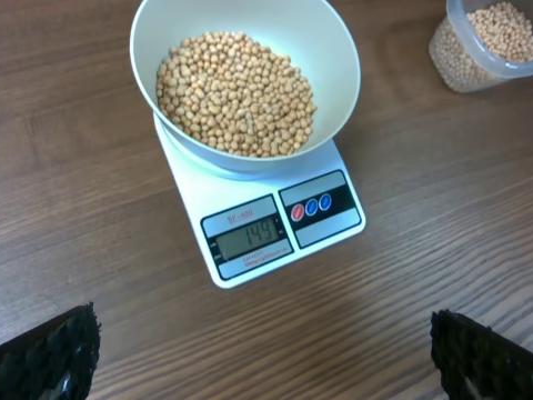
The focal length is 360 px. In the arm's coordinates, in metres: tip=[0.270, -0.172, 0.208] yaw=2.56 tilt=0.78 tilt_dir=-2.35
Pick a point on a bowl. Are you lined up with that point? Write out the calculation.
Bowl: pixel (334, 50)
Where the gripper would land if lowered straight down: (221, 319)
Gap right in the image ≈ 0.077 m
Gap up in the image ≈ 0.214 m
Image right, in the arm's axes = (cos(yaw), sin(yaw)) = (cos(2.56), sin(2.56)) = (-0.836, 0.549)
Image up, in the arm's axes = (-sin(yaw), cos(yaw)) = (-0.549, -0.836)
Move = gap right × image right + gap up × image up = 0.077 × (-0.836, 0.549) + 0.214 × (-0.549, -0.836) = (-0.182, -0.137) m
Goal = tip + move = (0.270, -0.172) + (-0.182, -0.137) = (0.088, -0.309) m
Length of the move = √((-0.182)² + (-0.137)²) = 0.228 m
Lined up (within 0.02 m)? 0.228 ≥ 0.02, so no
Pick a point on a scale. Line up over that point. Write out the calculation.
Scale: pixel (284, 222)
Where the gripper would land if lowered straight down: (221, 319)
Gap right in the image ≈ 0.050 m
Gap up in the image ≈ 0.082 m
Image right, in the arm's axes = (cos(yaw), sin(yaw)) = (cos(2.56), sin(2.56)) = (-0.836, 0.549)
Image up, in the arm's axes = (-sin(yaw), cos(yaw)) = (-0.549, -0.836)
Move = gap right × image right + gap up × image up = 0.050 × (-0.836, 0.549) + 0.082 × (-0.549, -0.836) = (-0.087, -0.041) m
Goal = tip + move = (0.270, -0.172) + (-0.087, -0.041) = (0.183, -0.213) m
Length of the move = √((-0.087)² + (-0.041)²) = 0.096 m
Lined up already (within 0.02 m)? 0.096 ≥ 0.02, so no
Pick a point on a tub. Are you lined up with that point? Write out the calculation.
Tub: pixel (451, 50)
Where the gripper would land if lowered straight down: (221, 319)
Gap right in the image ≈ 0.231 m
Gap up in the image ≈ 0.280 m
Image right, in the arm's axes = (cos(yaw), sin(yaw)) = (cos(2.56), sin(2.56)) = (-0.836, 0.549)
Image up, in the arm's axes = (-sin(yaw), cos(yaw)) = (-0.549, -0.836)
Move = gap right × image right + gap up × image up = 0.231 × (-0.836, 0.549) + 0.280 × (-0.549, -0.836) = (-0.347, -0.107) m
Goal = tip + move = (0.270, -0.172) + (-0.347, -0.107) = (-0.077, -0.279) m
Length of the move = √((-0.347)² + (-0.107)²) = 0.363 m
Lined up (within 0.02 m)? 0.363 ≥ 0.02, so no
